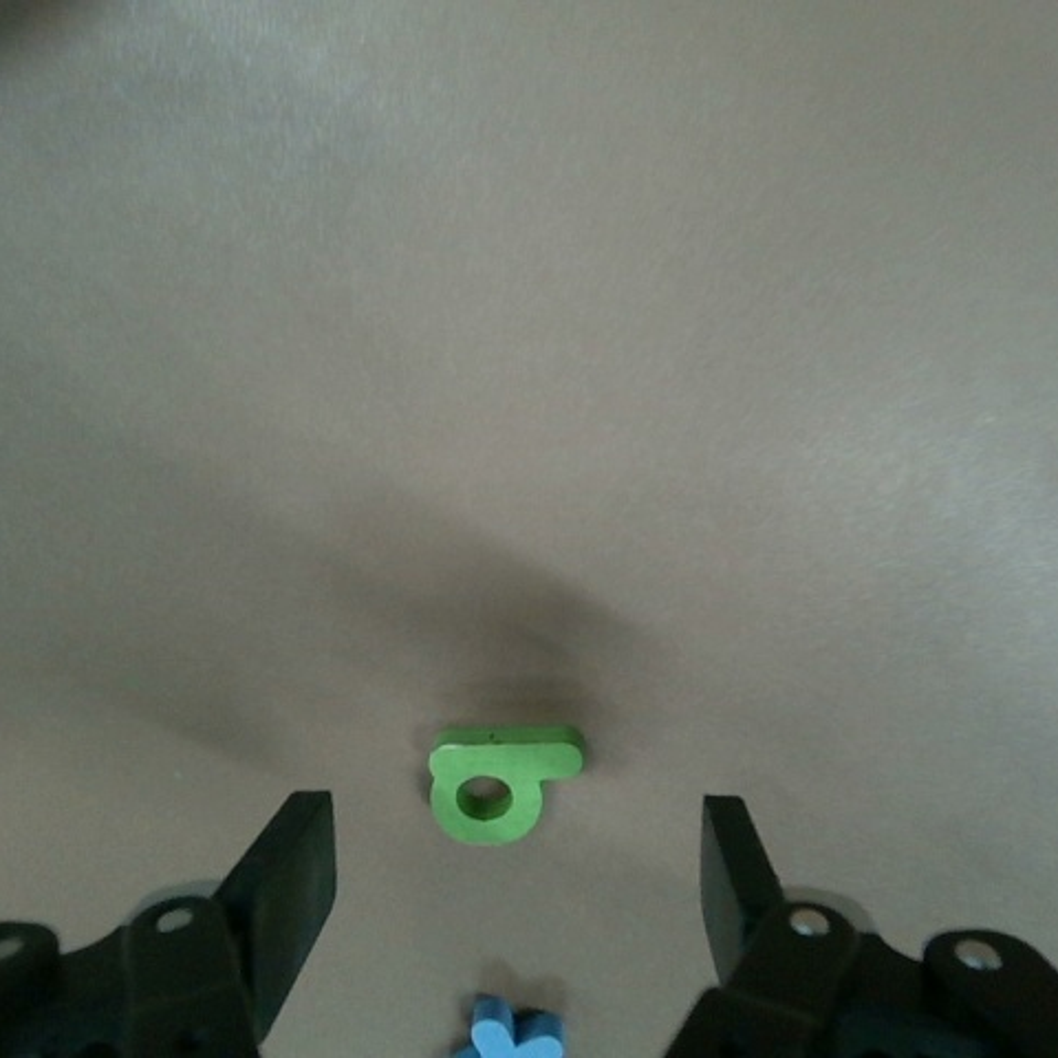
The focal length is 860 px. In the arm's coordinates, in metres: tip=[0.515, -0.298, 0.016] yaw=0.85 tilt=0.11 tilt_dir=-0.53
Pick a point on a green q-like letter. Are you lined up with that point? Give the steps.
Green q-like letter: at (492, 779)
Going straight down, the gripper lands at: (518, 814)
Error right in the image ≈ -0.006 m
Error up in the image ≈ 0.005 m
Image right, in the arm's axes = (cos(yaw), sin(yaw)) = (cos(0.85), sin(0.85)) = (0.660, 0.751)
Image up, in the arm's axes = (-sin(yaw), cos(yaw)) = (-0.751, 0.660)
Move = error right × image right + error up × image up = -0.006 × (0.660, 0.751) + 0.005 × (-0.751, 0.660) = (-0.008, -0.001) m
Target = tip + move = (0.515, -0.298) + (-0.008, -0.001) = (0.507, -0.299) m
Distance to move = √((-0.008)² + (-0.001)²) = 0.008 m
Lined up (within 0.02 m)? 0.008 < 0.02, so yes
